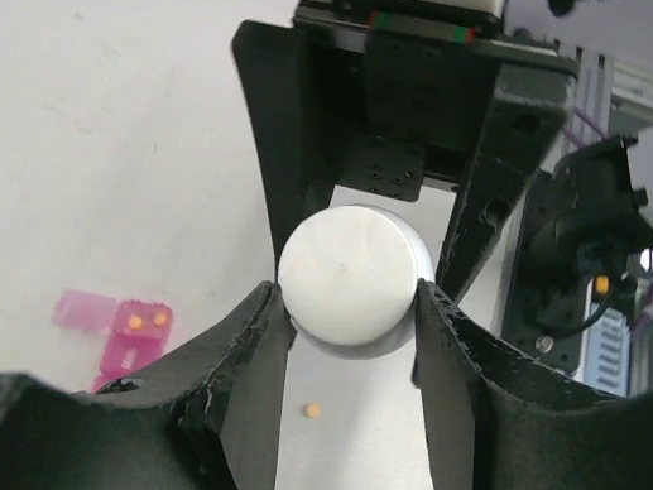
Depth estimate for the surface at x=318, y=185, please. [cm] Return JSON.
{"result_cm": 19.2}
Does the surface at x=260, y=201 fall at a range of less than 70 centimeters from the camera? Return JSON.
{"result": true}
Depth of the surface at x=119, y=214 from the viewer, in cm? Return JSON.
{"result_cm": 44.2}
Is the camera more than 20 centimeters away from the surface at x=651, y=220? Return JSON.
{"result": true}
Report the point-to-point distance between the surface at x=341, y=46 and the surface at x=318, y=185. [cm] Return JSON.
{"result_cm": 5.5}
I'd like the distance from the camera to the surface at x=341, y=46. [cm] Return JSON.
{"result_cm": 15.4}
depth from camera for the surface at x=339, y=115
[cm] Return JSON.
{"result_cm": 18.5}
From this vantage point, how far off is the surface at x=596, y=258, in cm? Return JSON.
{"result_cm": 35.2}
